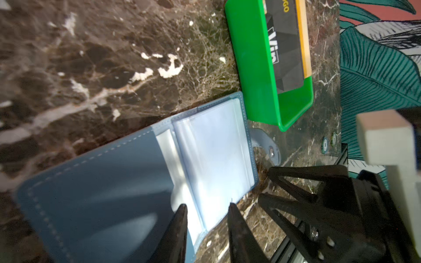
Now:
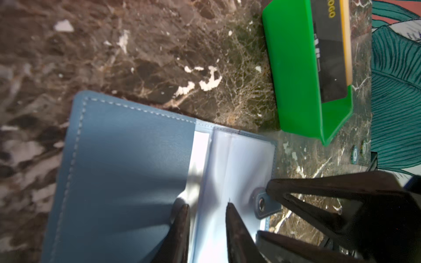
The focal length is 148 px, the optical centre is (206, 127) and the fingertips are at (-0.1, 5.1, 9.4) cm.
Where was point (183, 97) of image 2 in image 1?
[140, 83]
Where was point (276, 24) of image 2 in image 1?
[236, 16]
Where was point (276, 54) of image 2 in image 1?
[239, 47]
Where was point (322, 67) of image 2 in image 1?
[280, 59]
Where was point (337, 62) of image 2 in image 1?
[293, 54]
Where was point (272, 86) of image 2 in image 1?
[238, 77]
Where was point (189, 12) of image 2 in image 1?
[145, 0]
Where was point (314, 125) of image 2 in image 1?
[272, 111]
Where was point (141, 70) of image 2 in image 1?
[92, 54]
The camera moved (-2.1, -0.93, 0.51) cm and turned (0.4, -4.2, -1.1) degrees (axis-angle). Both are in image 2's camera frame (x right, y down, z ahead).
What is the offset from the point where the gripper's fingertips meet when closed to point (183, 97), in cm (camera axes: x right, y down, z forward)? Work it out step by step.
Match in image 1: (140, 83)
Lens distortion: small
Corrected for the turn = (140, 83) rotated by (-0.4, 4.2, 1.1) degrees = (154, 84)
Shift in x = 154 - 183 = -29 px
Pixels from centre = 154 - 206 = -52 px
Depth = (focal length * move right - pixels from centre * move ahead) / shift = (148 * (-2.1) - (-52) * 0.51) / (-29) = (-310.8 - (-26.52)) / (-29) = -284.28 / (-29) = 9.8 cm
Right of the camera ~ -1.5 cm
Down from the camera ~ -1.8 cm
Offset = (right, down, depth) - fingertips = (-1.5, -1.8, 9.8) - (-0.1, 5.1, 9.4) = (-1.4, -6.9, 0.4) cm
Would the fingertips close on that exact spot? no
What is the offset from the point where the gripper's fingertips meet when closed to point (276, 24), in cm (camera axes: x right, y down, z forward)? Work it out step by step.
Match in image 1: (236, 16)
Lens distortion: small
Corrected for the turn = (236, 16) rotated by (-0.4, 4.2, 1.1) degrees = (249, 16)
Shift in x = 249 - 276 = -27 px
Pixels from centre = 249 - 206 = 43 px
Depth = (focal length * move right - pixels from centre * move ahead) / shift = (148 * (-2.1) - 43 * 0.51) / (-27) = (-310.8 - 21.93) / (-27) = -332.73 / (-27) = 12.3 cm
Right of the camera ~ 5.9 cm
Down from the camera ~ -8.0 cm
Offset = (right, down, depth) - fingertips = (5.9, -8.0, 12.3) - (-0.1, 5.1, 9.4) = (6.0, -13.1, 2.9) cm
Would the fingertips close on that exact spot? no
